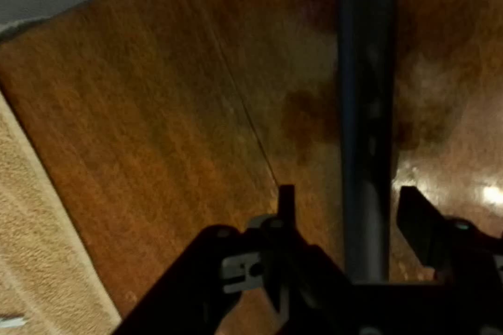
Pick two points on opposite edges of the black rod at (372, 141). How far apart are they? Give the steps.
True size ≈ 2.3 cm
Opposite edges: (341, 141), (392, 141)
Size in the image = 392 − 341 = 51 px
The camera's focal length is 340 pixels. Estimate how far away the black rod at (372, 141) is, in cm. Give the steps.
Depth = focal length × true size ÷ size in the image = 340 × 2.3 ÷ 51 = 15.3 cm
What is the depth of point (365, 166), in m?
0.161
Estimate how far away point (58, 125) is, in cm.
20.7
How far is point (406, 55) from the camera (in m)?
0.161
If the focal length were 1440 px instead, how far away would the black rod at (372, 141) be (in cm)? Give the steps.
Depth = focal length × true size ÷ size in the image = 1440 × 2.3 ÷ 51 = 64.9 cm
